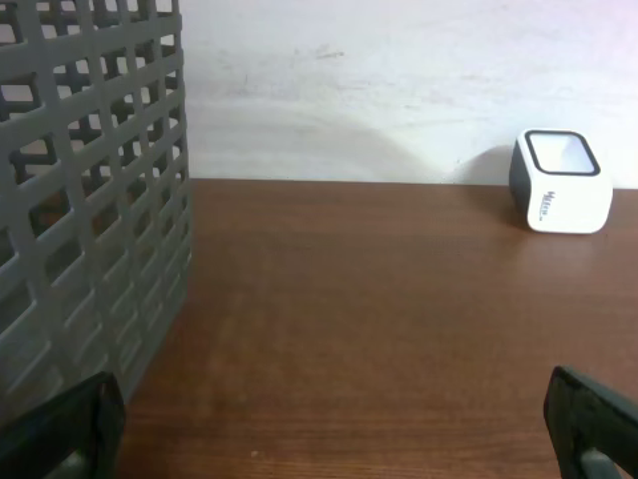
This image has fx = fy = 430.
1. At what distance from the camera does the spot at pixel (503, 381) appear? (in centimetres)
about 31.1 cm
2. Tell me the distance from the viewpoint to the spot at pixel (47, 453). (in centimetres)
about 7.3 cm
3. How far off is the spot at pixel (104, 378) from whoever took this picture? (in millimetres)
about 89 mm
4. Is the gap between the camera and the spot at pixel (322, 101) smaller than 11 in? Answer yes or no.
no
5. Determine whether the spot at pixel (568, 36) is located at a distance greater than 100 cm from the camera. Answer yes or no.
no
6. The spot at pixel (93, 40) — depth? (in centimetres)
about 19.1 cm
